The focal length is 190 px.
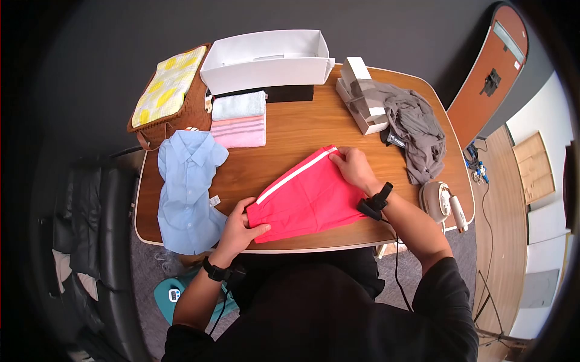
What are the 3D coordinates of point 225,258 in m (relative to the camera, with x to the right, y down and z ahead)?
(-0.154, 0.158, 0.365)

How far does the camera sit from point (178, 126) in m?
0.435

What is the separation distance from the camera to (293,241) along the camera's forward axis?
0.463 m

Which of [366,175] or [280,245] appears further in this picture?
[280,245]

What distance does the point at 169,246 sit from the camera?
44.0 centimetres

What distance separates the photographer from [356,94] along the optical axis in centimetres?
51.8

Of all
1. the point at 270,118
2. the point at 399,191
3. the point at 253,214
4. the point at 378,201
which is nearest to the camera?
the point at 378,201

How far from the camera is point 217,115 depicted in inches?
21.08

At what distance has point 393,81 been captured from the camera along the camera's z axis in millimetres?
596

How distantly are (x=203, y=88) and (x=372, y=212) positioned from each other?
0.600 metres

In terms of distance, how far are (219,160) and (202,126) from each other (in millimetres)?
148

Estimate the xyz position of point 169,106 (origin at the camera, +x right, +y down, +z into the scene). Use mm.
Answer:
(-350, -222, 387)

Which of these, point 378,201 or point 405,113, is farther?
point 405,113

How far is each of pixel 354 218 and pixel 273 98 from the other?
0.458 meters

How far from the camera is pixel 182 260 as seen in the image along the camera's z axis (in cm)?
91.8

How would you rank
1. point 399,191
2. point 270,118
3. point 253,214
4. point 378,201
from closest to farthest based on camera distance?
point 378,201 < point 253,214 < point 399,191 < point 270,118

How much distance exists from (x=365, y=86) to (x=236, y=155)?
45.9cm

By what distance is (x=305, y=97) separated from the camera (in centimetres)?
57.8

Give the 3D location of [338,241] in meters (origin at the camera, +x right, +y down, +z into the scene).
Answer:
(0.115, 0.149, 0.479)

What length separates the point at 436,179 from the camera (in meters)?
0.498

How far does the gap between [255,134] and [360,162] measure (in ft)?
1.013

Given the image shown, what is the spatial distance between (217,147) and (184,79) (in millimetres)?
246
